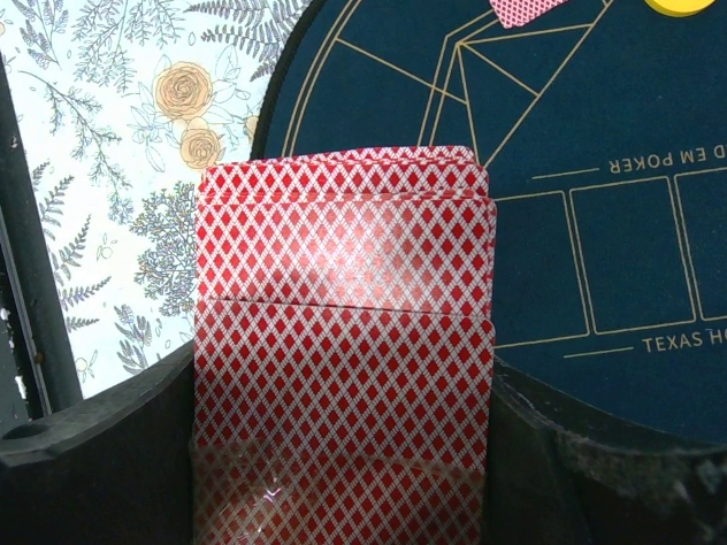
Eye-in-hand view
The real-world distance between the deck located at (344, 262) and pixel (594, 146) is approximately 26.2 centimetres.
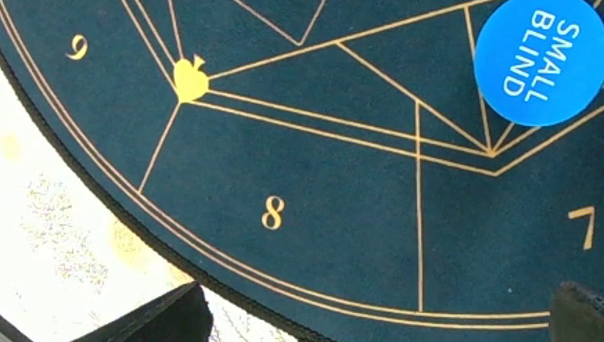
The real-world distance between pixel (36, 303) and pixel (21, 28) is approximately 17.1 centimetres.
